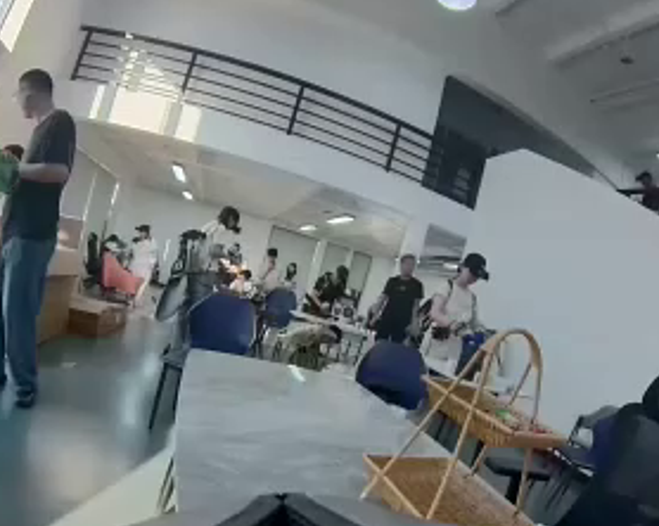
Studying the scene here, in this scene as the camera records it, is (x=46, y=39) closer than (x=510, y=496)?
No

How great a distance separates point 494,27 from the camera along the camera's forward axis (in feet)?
18.682

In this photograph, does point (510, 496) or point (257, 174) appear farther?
point (257, 174)

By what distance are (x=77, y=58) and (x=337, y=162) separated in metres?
3.782

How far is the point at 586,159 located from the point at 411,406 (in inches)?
285.98

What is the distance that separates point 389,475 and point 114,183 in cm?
822.7

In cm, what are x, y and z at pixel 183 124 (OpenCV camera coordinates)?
(-177.3, -180.4, 424.4)

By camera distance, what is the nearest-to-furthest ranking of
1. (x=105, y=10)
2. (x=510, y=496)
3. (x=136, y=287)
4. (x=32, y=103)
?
(x=510, y=496) < (x=32, y=103) < (x=105, y=10) < (x=136, y=287)

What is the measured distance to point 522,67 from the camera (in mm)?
5929

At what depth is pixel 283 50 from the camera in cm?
477.9

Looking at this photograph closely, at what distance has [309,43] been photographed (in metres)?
4.886

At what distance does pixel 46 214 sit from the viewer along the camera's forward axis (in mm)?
1481

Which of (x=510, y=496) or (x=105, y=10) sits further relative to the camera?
(x=105, y=10)

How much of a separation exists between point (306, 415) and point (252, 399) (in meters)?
0.141

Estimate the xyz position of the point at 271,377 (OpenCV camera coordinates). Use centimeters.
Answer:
(-17.5, 35.3, 105.2)

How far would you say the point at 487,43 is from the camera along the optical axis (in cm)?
569.3

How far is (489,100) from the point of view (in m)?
6.090

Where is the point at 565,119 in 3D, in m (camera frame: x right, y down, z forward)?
(4.475, -2.812, 6.315)

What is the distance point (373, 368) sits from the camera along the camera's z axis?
2037 mm

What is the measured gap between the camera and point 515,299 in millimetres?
4381

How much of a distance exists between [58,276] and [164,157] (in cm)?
356.4

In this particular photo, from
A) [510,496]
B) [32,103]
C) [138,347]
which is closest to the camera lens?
[510,496]

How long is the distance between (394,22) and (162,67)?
3469 millimetres
